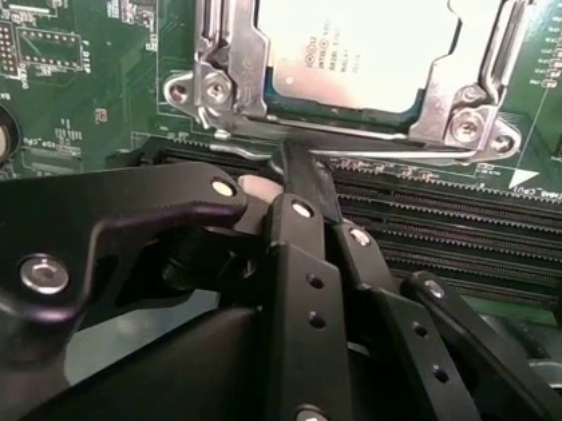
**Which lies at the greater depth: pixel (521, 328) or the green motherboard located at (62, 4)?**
Pixel (521, 328) is farther.

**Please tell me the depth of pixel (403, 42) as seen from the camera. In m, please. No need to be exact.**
Depth: 0.14 m.

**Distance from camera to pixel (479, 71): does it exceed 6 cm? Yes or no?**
Yes.

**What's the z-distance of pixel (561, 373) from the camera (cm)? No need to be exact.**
It's roughly 17 cm from the lens.

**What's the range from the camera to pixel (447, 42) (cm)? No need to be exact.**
13 cm, roughly.

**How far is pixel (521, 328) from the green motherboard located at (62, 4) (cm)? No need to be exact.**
Best guess: 18 cm.

